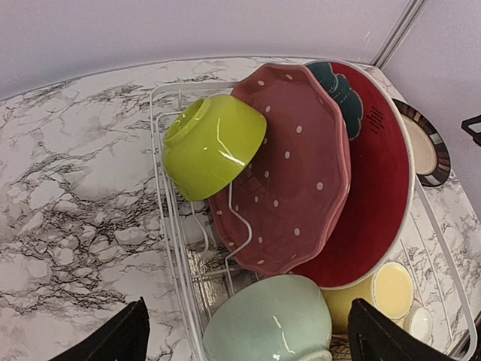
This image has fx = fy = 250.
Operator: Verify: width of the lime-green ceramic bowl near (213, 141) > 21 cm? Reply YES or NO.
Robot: NO
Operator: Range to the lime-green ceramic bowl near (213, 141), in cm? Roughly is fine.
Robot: ~20 cm
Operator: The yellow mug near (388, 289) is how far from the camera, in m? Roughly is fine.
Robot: ~0.18 m
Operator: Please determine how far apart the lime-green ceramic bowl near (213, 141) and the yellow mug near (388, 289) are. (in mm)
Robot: ~194 mm
